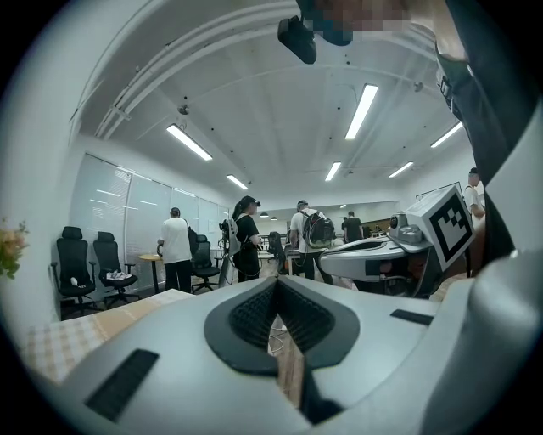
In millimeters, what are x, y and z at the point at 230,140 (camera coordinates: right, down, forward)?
(-1118, -1976, 3007)

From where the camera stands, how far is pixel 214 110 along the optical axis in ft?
6.722

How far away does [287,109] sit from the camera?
87.02 inches

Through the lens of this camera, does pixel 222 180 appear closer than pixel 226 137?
No

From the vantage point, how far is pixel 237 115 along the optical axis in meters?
2.295

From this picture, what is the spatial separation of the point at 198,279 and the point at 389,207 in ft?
25.632

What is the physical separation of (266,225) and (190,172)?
3.429 metres

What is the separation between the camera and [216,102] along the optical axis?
6.142 feet

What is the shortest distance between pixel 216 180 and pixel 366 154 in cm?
526.5

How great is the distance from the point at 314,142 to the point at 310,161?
0.958m

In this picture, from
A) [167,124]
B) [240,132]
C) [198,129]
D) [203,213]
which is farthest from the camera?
[203,213]

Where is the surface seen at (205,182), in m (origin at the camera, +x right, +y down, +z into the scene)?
(-2.183, -1.100, 3.839)

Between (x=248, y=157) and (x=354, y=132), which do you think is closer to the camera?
(x=354, y=132)

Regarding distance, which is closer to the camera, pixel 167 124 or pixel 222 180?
pixel 167 124

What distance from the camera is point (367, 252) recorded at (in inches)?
4.78

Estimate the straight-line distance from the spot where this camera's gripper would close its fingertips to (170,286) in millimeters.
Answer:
2416

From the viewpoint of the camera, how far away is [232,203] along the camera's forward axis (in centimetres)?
544.8

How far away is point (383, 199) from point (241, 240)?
654.3cm

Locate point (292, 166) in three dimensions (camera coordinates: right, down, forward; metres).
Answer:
(0.688, -1.775, 4.459)

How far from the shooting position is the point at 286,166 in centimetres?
444.7

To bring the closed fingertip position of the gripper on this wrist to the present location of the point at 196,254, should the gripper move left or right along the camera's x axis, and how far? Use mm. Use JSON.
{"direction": "left", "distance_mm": 1473}

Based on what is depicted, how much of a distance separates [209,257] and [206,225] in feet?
5.768

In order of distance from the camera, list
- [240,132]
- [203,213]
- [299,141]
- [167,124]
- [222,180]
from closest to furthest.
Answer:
1. [167,124]
2. [240,132]
3. [299,141]
4. [203,213]
5. [222,180]

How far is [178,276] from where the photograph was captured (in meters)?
1.666

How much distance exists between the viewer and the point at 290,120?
250.4 cm

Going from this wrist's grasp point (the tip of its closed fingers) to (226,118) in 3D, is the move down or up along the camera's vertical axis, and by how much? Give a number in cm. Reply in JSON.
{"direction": "up", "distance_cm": 216.2}

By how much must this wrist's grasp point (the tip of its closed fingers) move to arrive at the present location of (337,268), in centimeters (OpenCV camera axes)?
(6.6, 0.8, 2.5)
